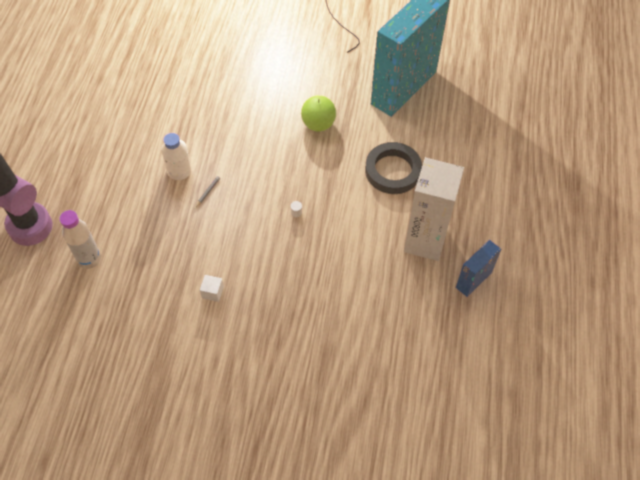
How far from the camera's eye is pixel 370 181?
1.548 metres

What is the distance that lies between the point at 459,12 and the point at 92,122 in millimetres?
865

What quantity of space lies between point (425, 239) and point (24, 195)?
28.29 inches

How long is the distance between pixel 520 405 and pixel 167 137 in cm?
80.7

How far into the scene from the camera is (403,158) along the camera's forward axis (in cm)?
158.6

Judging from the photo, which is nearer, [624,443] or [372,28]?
[624,443]

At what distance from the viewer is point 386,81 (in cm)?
157.0

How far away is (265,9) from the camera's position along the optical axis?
5.934ft

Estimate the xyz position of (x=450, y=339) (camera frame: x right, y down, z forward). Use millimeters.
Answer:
(231, 176, 1384)

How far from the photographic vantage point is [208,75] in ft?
5.586

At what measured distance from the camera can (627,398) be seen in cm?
133.0

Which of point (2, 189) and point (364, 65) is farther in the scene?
point (364, 65)

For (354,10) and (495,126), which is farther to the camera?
(354,10)

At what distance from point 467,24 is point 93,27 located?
853mm

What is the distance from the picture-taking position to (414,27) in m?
1.487

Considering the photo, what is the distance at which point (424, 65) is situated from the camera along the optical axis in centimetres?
162.7

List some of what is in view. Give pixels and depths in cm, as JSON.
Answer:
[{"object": "bottle", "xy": [175, 157], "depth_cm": 149.8}]

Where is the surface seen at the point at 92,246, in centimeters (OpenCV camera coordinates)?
(-41.2, 1.2, 141.4)
